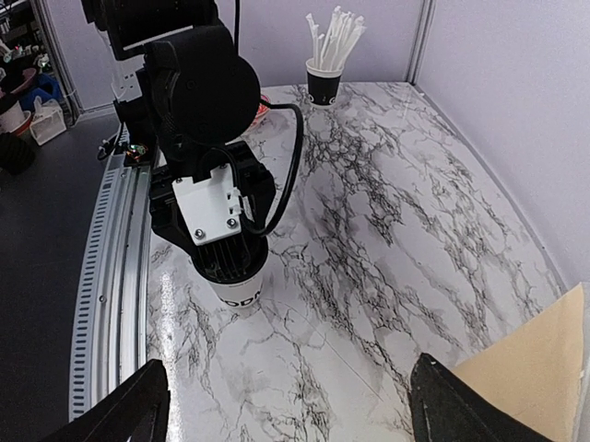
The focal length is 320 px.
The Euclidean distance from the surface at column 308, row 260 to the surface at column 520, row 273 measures 0.384 meters.
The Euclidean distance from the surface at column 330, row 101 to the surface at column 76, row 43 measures 0.691 meters.
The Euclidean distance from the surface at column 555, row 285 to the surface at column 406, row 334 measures 0.337 meters.
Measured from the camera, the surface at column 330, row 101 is 0.728 meters away.
